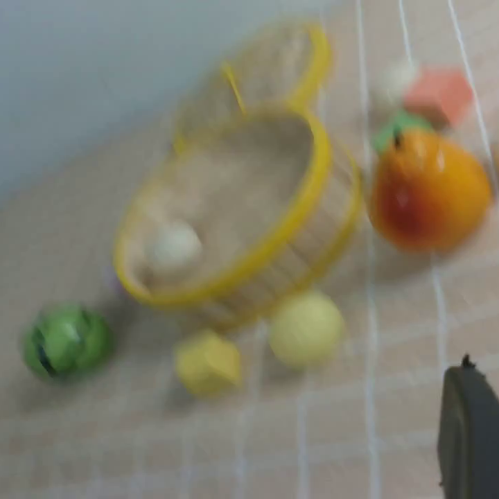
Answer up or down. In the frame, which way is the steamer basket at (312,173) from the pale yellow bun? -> up
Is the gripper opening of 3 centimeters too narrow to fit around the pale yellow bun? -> Yes
